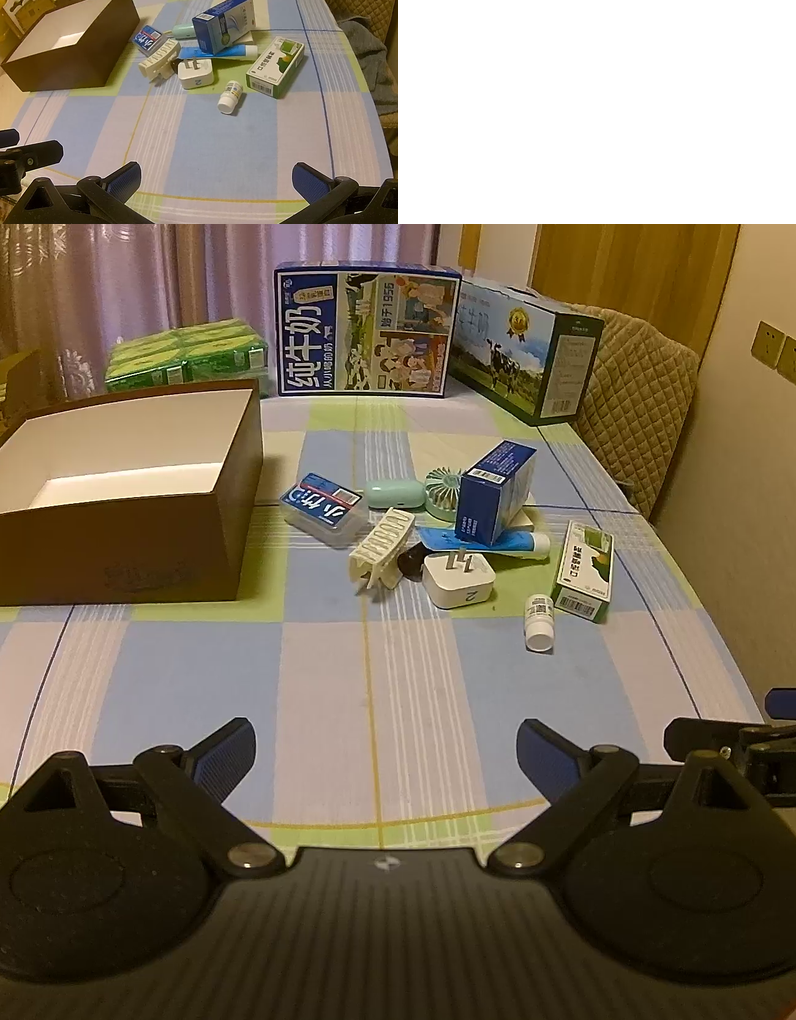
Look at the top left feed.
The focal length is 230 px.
* **required jaw opening for the white clip seen at <159, 59> (m):** 0.053
* **the green carton seen at <276, 66> real width (m):** 0.062
